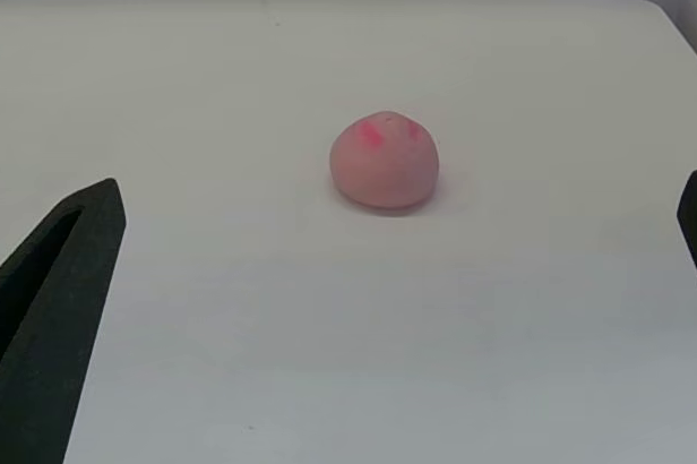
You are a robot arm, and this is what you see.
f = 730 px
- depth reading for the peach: 40.0 cm
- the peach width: 6.3 cm
